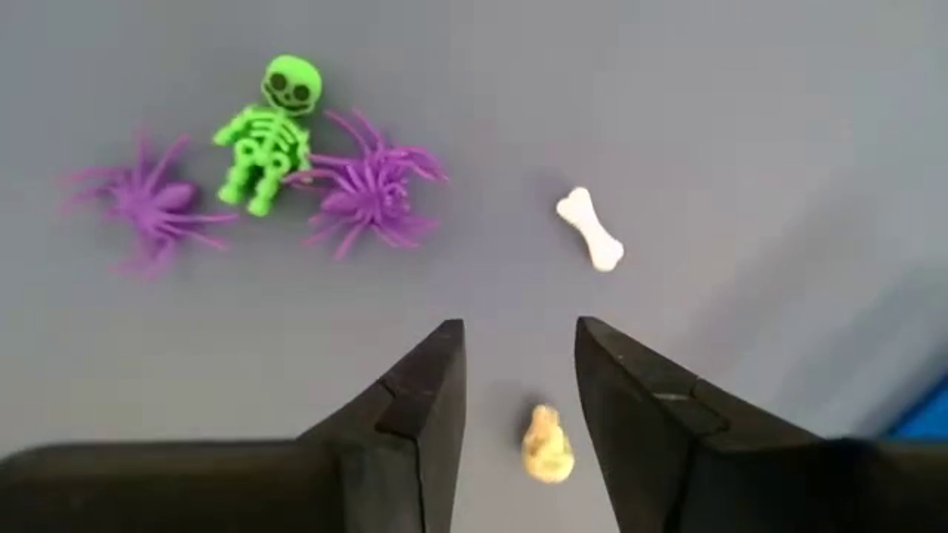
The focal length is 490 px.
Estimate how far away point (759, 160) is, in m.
0.144
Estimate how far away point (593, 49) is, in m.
0.121
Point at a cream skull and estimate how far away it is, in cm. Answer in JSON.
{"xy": [547, 443], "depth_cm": 14.8}
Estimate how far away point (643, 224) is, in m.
0.142
